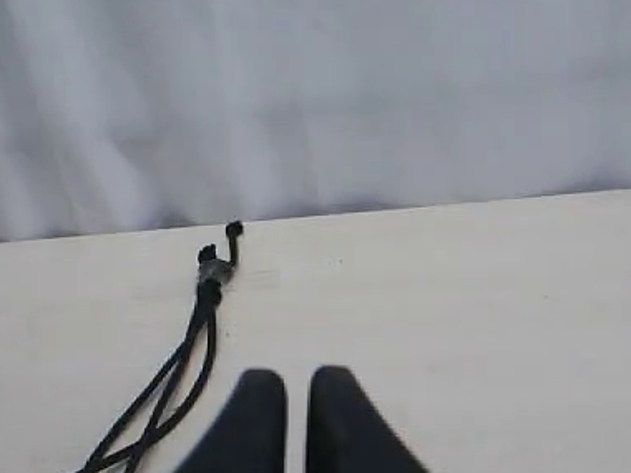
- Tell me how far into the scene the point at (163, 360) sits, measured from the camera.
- 639 millimeters
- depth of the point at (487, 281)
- 662 millimeters
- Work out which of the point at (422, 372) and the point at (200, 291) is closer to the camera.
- The point at (422, 372)
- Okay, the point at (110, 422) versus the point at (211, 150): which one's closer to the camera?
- The point at (110, 422)
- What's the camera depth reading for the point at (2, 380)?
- 653 millimeters
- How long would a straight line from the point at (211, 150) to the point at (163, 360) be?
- 236 millimeters
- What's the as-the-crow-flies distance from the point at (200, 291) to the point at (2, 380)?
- 175 millimeters
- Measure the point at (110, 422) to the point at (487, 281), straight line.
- 311 millimeters
